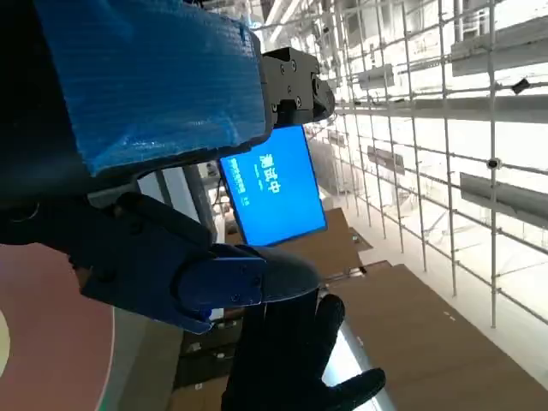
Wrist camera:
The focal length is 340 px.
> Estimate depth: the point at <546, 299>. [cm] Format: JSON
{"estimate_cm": 253.6}
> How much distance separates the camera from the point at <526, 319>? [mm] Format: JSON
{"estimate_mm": 2640}
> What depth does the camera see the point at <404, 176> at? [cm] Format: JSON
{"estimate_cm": 399.6}
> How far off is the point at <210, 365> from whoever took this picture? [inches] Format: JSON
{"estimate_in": 106.1}
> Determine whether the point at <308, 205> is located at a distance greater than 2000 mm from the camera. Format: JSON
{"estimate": false}
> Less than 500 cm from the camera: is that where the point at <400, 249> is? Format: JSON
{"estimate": true}
